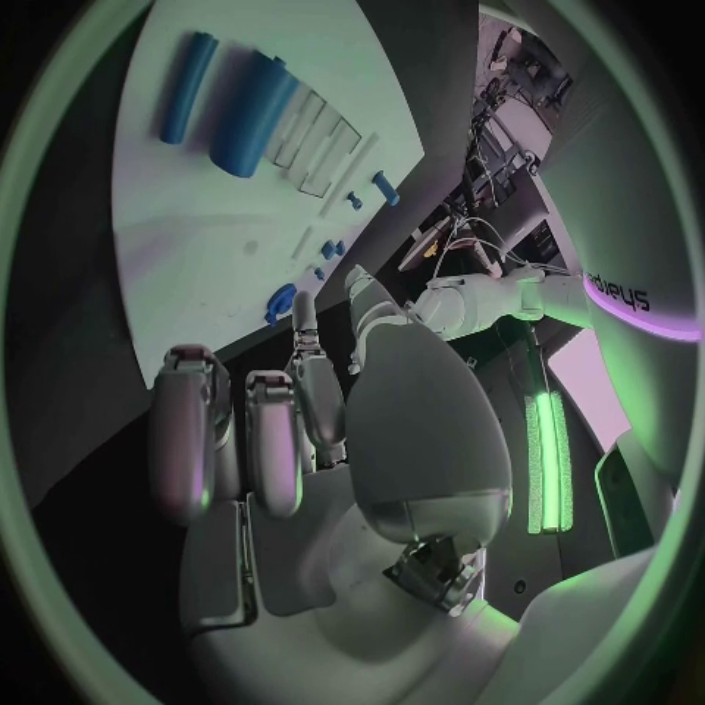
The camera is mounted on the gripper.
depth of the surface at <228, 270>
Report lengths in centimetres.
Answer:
19 centimetres.
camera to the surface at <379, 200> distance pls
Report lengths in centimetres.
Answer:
31 centimetres.
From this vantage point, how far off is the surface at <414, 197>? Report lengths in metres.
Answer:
0.42 metres.
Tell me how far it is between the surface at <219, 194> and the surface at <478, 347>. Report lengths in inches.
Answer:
136 inches.
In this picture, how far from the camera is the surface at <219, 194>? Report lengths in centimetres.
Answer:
12 centimetres.
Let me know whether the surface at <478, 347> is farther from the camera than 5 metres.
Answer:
No.
